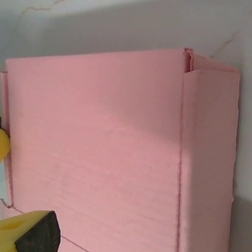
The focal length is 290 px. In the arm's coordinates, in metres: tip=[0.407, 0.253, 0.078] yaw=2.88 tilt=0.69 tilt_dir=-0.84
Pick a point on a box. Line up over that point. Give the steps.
Box: at (95, 180)
Spot straight below the gripper: (244, 176)
Error right in the picture ≈ -0.059 m
Error up in the picture ≈ -0.002 m
Picture right, in the arm's axes = (cos(yaw), sin(yaw)) = (cos(2.88), sin(2.88)) = (-0.966, 0.259)
Picture up, in the arm's axes = (-sin(yaw), cos(yaw)) = (-0.259, -0.966)
Move = error right × picture right + error up × picture up = -0.059 × (-0.966, 0.259) + (-0.002) × (-0.259, -0.966) = (0.058, -0.013) m
New position = tip + move = (0.407, 0.253) + (0.058, -0.013) = (0.465, 0.240) m
Distance to move = √(0.058² + (-0.013)²) = 0.059 m
Lined up to begin with (within 0.02 m)? 0.059 ≥ 0.02, so no
